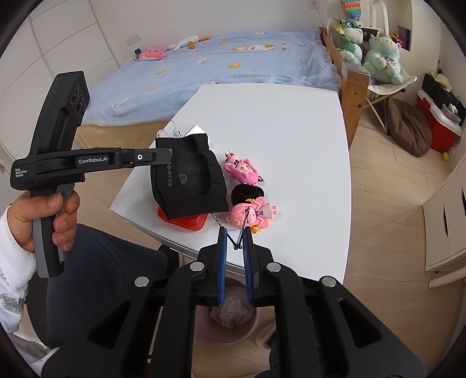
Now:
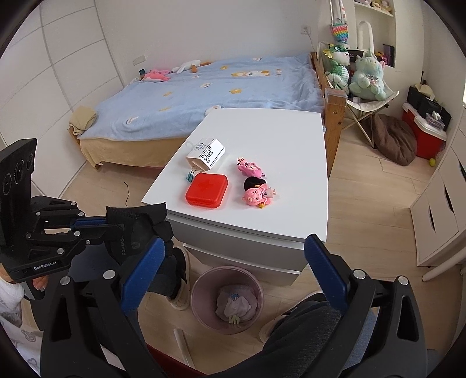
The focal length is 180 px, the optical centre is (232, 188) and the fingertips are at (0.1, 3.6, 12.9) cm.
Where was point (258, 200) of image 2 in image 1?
[250, 223]
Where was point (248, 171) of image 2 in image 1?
[238, 174]
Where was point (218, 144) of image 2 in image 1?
[199, 131]
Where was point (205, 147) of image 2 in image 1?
[182, 136]
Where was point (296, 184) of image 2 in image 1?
[307, 195]
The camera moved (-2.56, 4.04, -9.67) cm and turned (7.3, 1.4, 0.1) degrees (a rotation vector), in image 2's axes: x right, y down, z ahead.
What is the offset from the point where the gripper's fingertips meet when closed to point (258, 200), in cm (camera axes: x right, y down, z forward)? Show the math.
Match in image 1: (250, 223)
Lens distortion: small
With the camera's turn undone = (250, 223) rotated by (-7.3, -1.4, -0.1) degrees = (246, 247)
Disparity in y = 247 - 200 = 47 px
Pixels from centre = 247 - 188 = 59 px
Depth = (focal length * move down - pixels from centre * move ahead) / disparity = (180 * 4.04 - 59 * (-9.67)) / 47 = (727.2 - (-570.53)) / 47 = 1297.73 / 47 = 27.6 cm
Right of the camera = (x - centre x) * depth / focal length = (258 - 232) * 27.6 / 180 = 4.0 cm
Down from the camera = (y - centre y) * depth / focal length = (200 - 188) * 27.6 / 180 = 1.8 cm
From the fingertips = (right, down, depth) - fingertips = (4.0, 1.8, 27.6) - (0.1, 3.6, 12.9) = (3.9, -1.8, 14.7) cm
Would the fingertips close on that exact spot? no
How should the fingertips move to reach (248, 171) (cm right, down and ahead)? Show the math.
Match in image 1: (238, 174)
Lens distortion: small
With the camera's turn undone = (238, 174) rotated by (-7.3, -1.4, -0.1) degrees = (234, 197)
Disparity in y = 197 - 171 = 26 px
Pixels from centre = 197 - 188 = 9 px
Depth = (focal length * move down - pixels from centre * move ahead) / disparity = (180 * 4.04 - 9 * (-9.67)) / 26 = (727.2 - (-87.03)) / 26 = 814.23 / 26 = 31.3 cm
Right of the camera = (x - centre x) * depth / focal length = (248 - 232) * 31.3 / 180 = 2.8 cm
Down from the camera = (y - centre y) * depth / focal length = (171 - 188) * 31.3 / 180 = -3.0 cm
From the fingertips = (right, down, depth) - fingertips = (2.8, -3.0, 31.3) - (0.1, 3.6, 12.9) = (2.7, -6.6, 18.4) cm
Would the fingertips close on that exact spot? no
